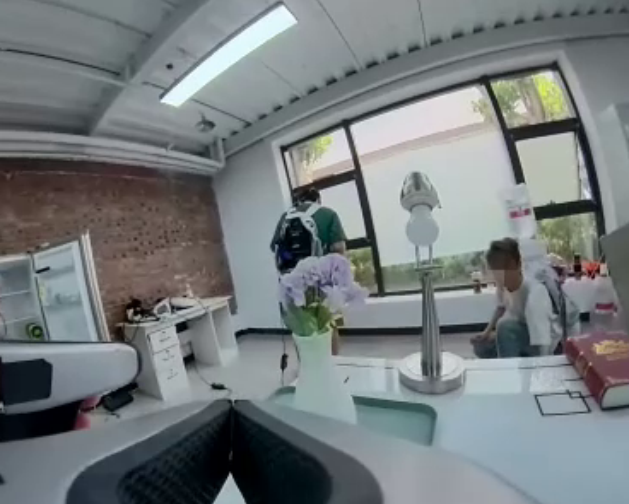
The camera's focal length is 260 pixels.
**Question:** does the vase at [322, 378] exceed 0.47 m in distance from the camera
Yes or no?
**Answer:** no

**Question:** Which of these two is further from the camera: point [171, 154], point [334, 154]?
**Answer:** I think point [334, 154].

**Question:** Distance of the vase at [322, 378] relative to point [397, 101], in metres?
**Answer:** Looks like 3.26 m.

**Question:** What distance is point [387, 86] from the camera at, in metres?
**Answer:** Roughly 2.64 m.

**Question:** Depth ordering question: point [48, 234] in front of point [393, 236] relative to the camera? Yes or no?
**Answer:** yes

